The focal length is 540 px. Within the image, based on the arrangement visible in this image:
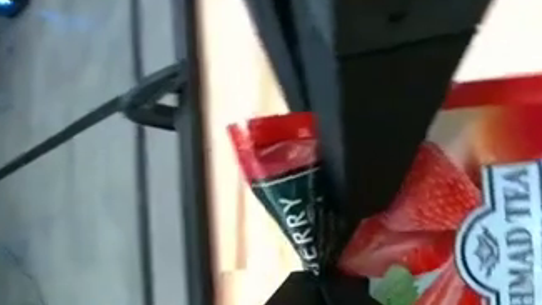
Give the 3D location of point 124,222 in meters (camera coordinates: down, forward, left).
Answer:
(0.299, 2.268, 0.621)

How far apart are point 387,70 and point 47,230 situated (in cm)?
298.0

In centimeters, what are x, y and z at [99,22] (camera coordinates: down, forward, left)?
(-61.5, 263.4, 82.0)

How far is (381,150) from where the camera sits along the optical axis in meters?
0.089

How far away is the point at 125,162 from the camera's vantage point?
2.311m

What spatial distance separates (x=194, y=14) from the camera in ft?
1.765

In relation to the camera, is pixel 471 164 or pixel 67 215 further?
pixel 67 215

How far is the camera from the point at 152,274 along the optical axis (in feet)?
6.804

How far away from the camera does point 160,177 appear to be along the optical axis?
2.116 metres

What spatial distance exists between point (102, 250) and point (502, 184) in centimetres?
244.5

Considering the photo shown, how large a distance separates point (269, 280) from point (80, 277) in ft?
7.487

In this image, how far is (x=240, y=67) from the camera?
485 mm

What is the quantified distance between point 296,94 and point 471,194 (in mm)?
34

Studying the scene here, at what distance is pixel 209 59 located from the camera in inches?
20.40

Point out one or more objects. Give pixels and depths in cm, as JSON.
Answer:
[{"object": "red strawberry tea sachet", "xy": [491, 239], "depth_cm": 9.0}]

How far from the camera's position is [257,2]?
94 mm

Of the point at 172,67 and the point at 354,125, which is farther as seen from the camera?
the point at 172,67
